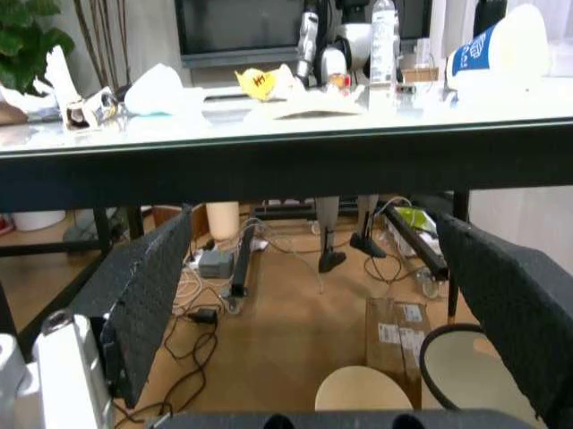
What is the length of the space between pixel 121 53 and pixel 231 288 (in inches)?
82.46

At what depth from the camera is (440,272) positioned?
1.377m

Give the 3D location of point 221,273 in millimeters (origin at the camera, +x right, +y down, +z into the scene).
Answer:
(-365, 248, 1686)

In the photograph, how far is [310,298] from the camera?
1502 millimetres

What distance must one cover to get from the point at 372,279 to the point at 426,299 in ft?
0.959

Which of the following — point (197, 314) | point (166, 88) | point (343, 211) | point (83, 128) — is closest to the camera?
point (83, 128)

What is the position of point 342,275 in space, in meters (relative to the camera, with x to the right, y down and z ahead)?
(0.332, 0.252, 1.663)

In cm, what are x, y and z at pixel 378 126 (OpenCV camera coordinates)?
(7.9, -5.7, 24.4)

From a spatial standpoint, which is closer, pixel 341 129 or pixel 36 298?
pixel 341 129

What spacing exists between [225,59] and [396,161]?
7.923 ft

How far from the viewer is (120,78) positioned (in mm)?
2531

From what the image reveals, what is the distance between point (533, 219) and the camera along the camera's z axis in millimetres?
1463

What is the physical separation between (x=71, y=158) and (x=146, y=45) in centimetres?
269.2

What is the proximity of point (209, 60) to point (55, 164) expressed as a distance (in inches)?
93.19

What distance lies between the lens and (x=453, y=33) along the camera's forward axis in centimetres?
201.6

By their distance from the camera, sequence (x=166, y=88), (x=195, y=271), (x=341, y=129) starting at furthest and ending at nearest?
(x=195, y=271)
(x=166, y=88)
(x=341, y=129)

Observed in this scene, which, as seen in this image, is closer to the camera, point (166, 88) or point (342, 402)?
point (166, 88)

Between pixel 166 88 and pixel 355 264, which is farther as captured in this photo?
pixel 355 264

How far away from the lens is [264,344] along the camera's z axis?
1.261 metres

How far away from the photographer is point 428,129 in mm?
237

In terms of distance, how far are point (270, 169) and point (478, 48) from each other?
41.6 cm

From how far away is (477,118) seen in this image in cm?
24.5

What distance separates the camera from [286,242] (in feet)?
6.564
